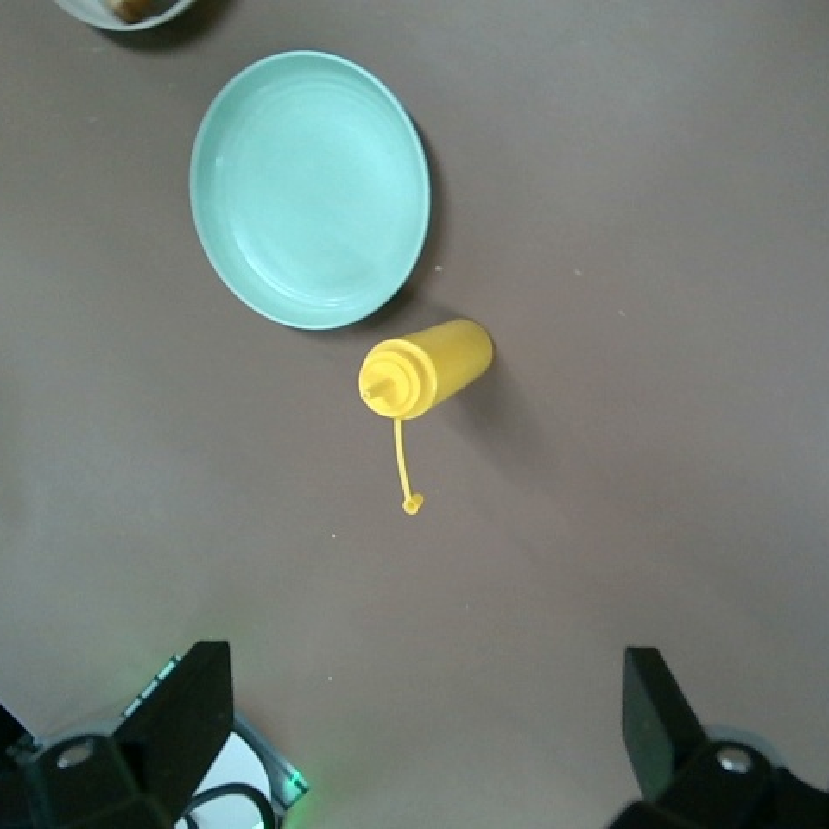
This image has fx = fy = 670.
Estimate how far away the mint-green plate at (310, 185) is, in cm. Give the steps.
Real size ≈ 19.8 cm
Edges: (310, 52), (310, 329)
Size in the image = 329 − 52 = 277 px
Depth = focal length × real size ÷ size in the image = 670 × 19.8 ÷ 277 = 47.9 cm
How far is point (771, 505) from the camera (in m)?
0.48
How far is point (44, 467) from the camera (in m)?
0.68
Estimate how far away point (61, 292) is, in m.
0.61
